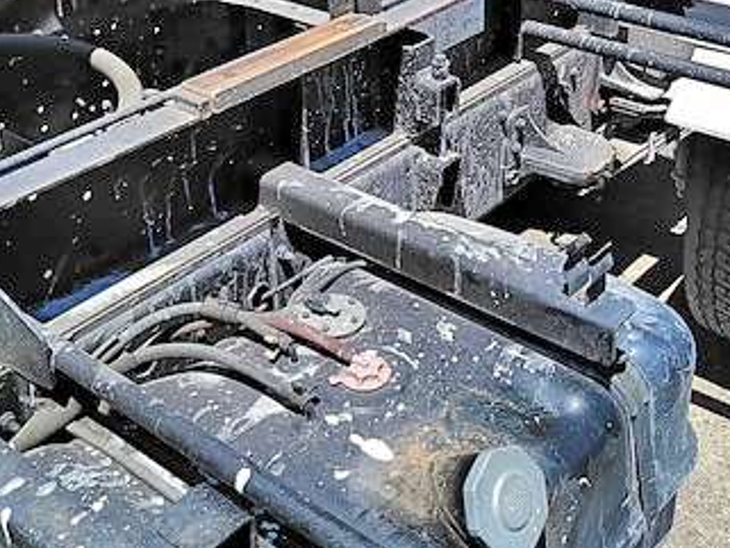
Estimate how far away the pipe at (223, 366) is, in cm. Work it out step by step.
Edges: (119, 357), (313, 400)
Real size ≈ 18.7 cm
Size in the image = √((313 − 119)² + (400 − 357)²) = 199 px
Focal length ≈ 1140 px
Depth = focal length × real size ÷ size in the image = 1140 × 18.7 ÷ 199 = 107.1 cm
